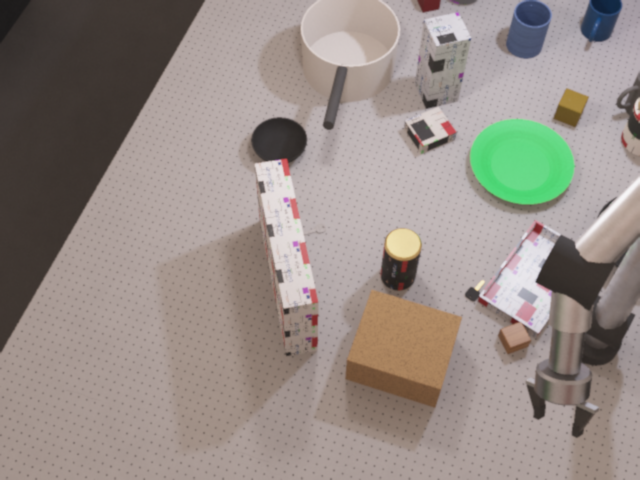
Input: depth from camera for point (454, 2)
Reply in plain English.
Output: Somewhere near 2.13 m.
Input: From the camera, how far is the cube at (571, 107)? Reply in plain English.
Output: Its depth is about 1.93 m.
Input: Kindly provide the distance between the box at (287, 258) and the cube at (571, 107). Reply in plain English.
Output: I get 0.72 m.
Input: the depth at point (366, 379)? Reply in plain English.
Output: Estimated at 1.65 m.
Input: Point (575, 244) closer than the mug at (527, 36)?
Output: yes
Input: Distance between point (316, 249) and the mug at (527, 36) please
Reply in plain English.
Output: The distance is about 0.65 m.
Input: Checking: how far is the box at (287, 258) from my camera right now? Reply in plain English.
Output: About 1.59 m.
